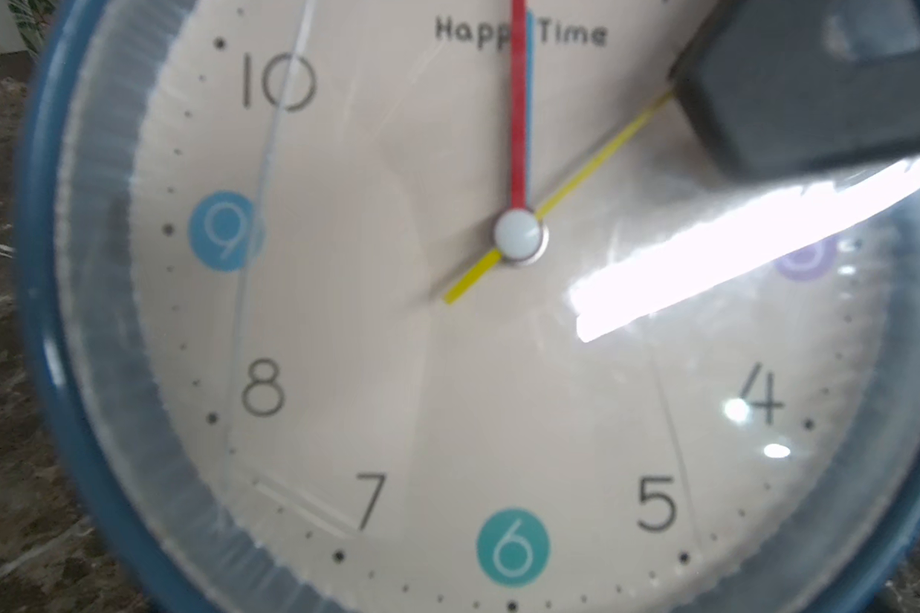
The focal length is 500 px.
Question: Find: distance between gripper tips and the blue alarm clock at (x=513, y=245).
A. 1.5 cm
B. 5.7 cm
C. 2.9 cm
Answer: B. 5.7 cm

